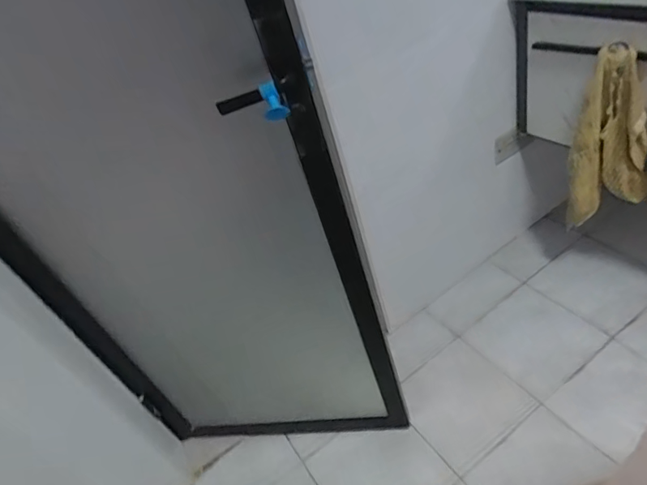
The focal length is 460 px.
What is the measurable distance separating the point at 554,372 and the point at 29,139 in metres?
1.361

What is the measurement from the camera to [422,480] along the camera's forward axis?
117.4 cm

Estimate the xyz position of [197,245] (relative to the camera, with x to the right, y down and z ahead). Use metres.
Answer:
(-0.297, 0.007, 1.092)

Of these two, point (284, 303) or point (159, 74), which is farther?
point (284, 303)

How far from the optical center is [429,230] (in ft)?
5.092

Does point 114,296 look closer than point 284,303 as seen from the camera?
Yes

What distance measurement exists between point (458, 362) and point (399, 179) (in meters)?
0.571

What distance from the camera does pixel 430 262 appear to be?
1621mm

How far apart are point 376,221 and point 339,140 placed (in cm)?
37.4

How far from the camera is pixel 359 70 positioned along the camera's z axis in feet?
3.219

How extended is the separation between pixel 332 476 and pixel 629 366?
2.827ft

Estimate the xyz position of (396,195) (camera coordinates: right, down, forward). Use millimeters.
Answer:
(218, -142, 1392)

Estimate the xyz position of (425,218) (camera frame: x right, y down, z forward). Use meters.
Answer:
(0.332, -0.078, 1.513)

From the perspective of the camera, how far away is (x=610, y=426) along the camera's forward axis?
1.175m

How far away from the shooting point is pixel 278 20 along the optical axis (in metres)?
0.650

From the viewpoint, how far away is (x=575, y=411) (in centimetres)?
121.3

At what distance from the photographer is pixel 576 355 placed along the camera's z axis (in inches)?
51.65

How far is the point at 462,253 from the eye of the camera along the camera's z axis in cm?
165.7

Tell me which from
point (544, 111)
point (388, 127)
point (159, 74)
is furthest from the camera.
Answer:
point (544, 111)

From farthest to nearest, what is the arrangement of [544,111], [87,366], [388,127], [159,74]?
[544,111]
[388,127]
[87,366]
[159,74]

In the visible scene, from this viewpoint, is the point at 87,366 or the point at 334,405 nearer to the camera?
the point at 87,366

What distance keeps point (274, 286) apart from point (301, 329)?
148mm

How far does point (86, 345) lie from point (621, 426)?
1.323 metres
